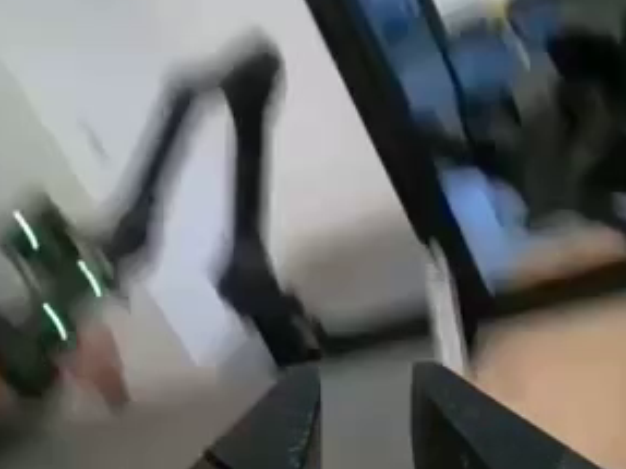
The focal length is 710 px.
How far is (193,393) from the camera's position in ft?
11.241

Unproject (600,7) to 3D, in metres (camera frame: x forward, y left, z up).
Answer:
(0.415, -0.165, 0.130)

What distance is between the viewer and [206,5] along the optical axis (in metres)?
2.983

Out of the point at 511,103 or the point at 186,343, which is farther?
the point at 186,343

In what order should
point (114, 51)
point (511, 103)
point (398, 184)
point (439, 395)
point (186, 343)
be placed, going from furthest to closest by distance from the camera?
point (186, 343), point (114, 51), point (398, 184), point (511, 103), point (439, 395)

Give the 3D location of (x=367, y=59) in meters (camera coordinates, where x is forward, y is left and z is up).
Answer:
(0.671, -0.051, 0.162)

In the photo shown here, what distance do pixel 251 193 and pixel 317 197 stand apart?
2.362 metres

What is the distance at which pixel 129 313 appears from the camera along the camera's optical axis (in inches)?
133.83

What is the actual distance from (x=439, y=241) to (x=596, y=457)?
27.8cm

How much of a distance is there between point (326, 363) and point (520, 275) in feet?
0.854

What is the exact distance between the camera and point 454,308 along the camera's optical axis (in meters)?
0.733

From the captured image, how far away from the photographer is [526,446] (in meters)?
0.075

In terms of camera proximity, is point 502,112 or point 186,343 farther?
point 186,343

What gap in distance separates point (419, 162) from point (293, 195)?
8.304 ft

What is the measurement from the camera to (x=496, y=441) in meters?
0.076

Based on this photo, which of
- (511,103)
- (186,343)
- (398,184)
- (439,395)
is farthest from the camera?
(186,343)

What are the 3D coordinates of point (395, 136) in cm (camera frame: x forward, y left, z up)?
(69.7, -8.0, 9.5)

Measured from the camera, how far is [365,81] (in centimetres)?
68.0

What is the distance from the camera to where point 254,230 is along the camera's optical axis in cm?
86.8

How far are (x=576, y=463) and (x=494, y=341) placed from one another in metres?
0.701

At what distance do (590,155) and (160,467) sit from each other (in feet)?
9.096

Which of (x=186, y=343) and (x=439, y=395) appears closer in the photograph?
(x=439, y=395)

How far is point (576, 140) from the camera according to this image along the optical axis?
431 mm
